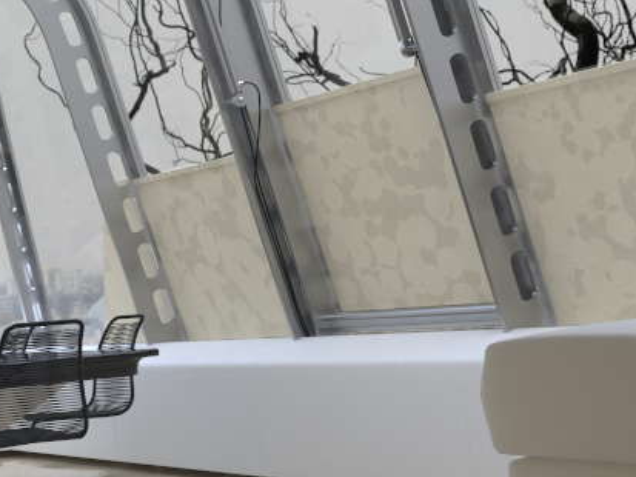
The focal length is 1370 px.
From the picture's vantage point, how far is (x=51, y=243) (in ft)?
31.4

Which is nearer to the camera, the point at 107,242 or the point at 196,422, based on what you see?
the point at 196,422

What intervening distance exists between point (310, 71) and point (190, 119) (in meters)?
1.19

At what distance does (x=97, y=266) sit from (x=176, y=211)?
1339 mm

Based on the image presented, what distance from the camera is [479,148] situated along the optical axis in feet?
19.5

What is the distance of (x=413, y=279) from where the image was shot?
21.6ft

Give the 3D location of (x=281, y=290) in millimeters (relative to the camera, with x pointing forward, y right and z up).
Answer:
(7031, -191, -264)

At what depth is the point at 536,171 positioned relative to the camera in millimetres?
5737

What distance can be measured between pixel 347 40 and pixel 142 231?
94.0 inches

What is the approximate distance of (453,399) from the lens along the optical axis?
5.73 m

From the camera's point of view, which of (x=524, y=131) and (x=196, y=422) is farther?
(x=196, y=422)

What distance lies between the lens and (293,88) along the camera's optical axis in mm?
6910

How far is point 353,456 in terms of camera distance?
6.29 m

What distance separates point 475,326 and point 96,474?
2837mm

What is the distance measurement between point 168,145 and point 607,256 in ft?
10.5

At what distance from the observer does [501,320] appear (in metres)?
5.84

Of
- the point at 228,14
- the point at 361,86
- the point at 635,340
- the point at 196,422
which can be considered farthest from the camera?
the point at 196,422

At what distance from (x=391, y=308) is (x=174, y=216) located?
1.87 m

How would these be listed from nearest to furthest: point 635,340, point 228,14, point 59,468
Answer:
point 635,340, point 228,14, point 59,468

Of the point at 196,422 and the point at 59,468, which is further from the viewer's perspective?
the point at 59,468

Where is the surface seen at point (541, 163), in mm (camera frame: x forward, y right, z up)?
(5706, 927, 312)

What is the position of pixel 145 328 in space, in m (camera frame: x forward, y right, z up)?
(8.28, -1.05, -0.55)

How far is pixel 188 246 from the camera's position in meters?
8.05
